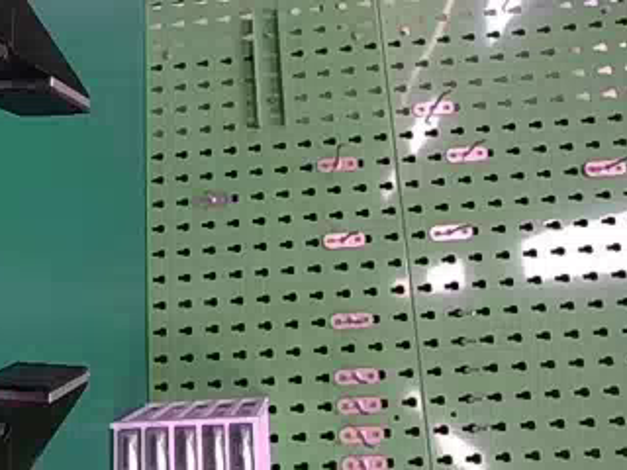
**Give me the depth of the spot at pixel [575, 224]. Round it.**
83 cm

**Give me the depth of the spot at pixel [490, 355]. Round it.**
78 cm

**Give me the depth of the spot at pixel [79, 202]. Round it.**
57 cm

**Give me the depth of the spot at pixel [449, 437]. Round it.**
75 cm

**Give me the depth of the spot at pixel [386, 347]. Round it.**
78 cm

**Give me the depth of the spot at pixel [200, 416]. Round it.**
64 cm

